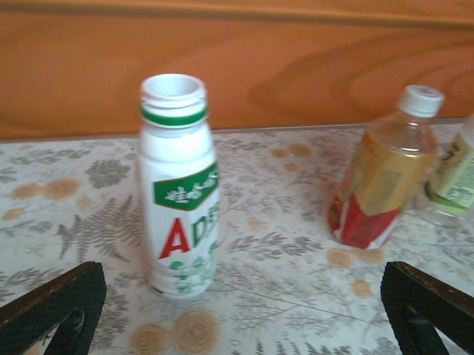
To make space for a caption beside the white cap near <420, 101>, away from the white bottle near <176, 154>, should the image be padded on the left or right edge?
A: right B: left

A: right

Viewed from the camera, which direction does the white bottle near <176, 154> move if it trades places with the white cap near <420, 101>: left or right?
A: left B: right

B: right

